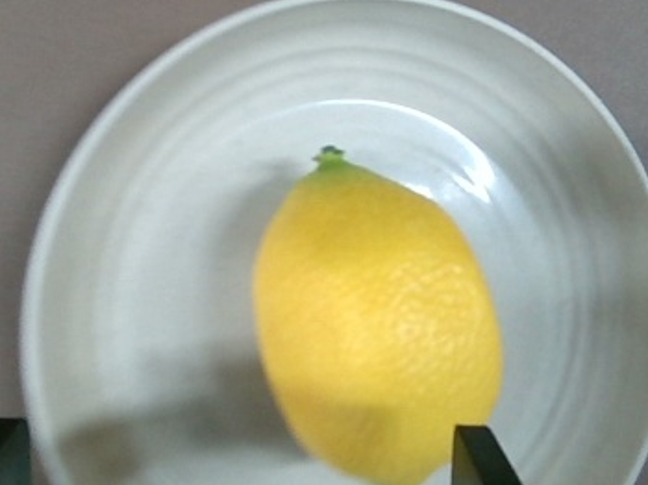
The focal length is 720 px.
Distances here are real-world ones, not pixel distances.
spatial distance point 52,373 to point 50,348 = 7 millimeters
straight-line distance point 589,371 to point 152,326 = 142 millimeters
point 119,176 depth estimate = 201 millimeters
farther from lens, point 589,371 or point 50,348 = point 589,371
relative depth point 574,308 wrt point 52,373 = 47 millimeters
